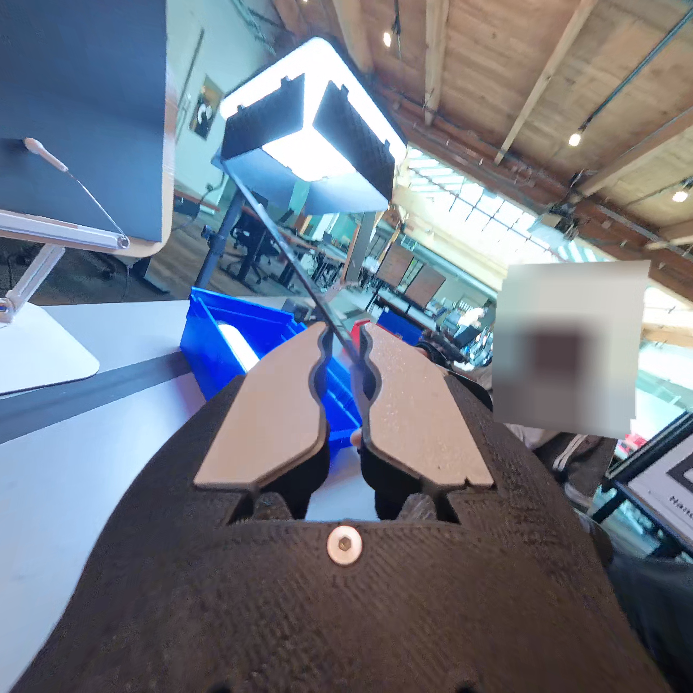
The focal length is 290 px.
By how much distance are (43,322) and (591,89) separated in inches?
175.81

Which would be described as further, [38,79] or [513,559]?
[38,79]

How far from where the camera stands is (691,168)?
298.8 cm

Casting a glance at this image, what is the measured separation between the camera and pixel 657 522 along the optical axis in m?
0.58

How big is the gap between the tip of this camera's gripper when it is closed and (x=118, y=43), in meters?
0.39

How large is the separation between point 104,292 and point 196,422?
2.27m

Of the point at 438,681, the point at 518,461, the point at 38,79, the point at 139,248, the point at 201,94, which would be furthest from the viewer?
the point at 201,94

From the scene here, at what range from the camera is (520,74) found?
10.294 feet

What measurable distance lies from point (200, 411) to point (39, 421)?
0.32 metres

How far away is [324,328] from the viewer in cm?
11.9

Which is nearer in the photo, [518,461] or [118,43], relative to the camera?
[518,461]

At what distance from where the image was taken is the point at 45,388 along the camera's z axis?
0.992 ft

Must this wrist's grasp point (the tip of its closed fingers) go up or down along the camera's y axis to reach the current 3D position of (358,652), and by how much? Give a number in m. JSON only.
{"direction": "down", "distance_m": 0.050}

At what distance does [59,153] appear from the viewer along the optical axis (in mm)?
256

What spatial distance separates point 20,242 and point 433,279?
283.8 centimetres

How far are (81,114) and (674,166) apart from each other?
4.94m

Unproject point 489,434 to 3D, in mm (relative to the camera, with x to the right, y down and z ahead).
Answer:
(37, 23, 75)

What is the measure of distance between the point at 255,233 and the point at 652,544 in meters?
5.49

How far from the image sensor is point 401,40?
367.3cm

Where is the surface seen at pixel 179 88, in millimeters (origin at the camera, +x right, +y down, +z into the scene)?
(-2396, -3714, 4181)

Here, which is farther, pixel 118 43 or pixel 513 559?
pixel 118 43

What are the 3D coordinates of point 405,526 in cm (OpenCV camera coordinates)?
(1.1, 3.2, 5.2)

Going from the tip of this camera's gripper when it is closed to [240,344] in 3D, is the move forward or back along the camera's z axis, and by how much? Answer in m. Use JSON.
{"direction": "forward", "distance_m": 0.307}

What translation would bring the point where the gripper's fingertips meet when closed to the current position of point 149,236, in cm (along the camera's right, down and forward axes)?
(-23.6, -12.3, 20.5)

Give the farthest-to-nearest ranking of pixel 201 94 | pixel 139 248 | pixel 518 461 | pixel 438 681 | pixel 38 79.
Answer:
pixel 201 94
pixel 139 248
pixel 38 79
pixel 518 461
pixel 438 681

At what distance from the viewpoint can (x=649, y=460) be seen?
2.045ft

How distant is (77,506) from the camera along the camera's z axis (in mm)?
233
